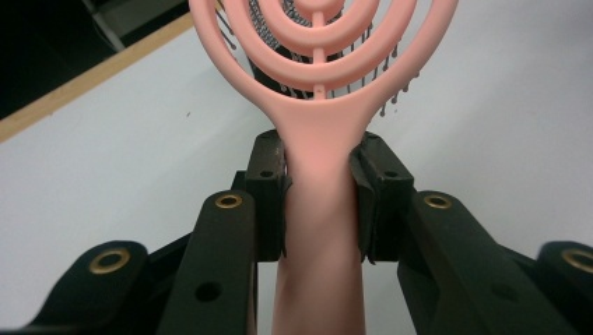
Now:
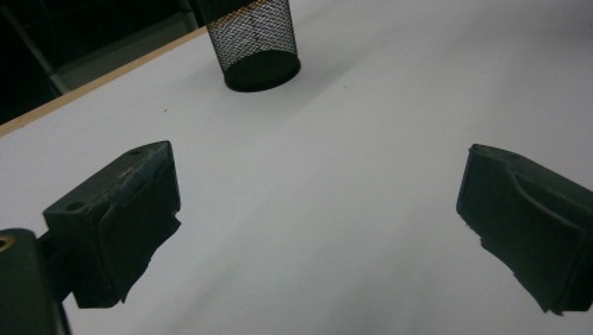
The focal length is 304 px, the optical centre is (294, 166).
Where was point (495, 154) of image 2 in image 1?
on the gripper
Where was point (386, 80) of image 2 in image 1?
[448, 106]
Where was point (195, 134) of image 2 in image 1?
[214, 158]
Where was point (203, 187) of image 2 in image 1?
hidden
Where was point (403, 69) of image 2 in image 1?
[472, 90]
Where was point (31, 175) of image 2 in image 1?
[54, 186]
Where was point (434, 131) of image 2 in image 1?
[500, 207]
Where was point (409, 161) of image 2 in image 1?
hidden
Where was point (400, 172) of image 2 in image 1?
hidden
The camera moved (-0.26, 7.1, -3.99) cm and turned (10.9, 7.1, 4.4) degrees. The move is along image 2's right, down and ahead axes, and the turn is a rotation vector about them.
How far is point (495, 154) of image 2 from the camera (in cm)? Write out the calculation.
Match in image 1: it moves with the camera, so can't triangulate
Estimated depth ≈ 8.0 cm
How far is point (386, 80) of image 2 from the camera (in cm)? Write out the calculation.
Match in image 1: (448, 106)
Lens distortion: small
With the camera's turn undone = (448, 106) rotated by (-10.9, -7.1, -4.4) degrees = (398, 157)
Parallax in y = 157 − 80 = 77 px
Pixels from centre = 157 − 166 = -9 px
Depth = (focal length × move down − pixels from centre × move ahead) ÷ parallax = (304 × 7.1 − (-9) × (-3.99)) ÷ 77 = (2158.4 − 35.91) ÷ 77 = 2122.49 ÷ 77 = 27.6 cm
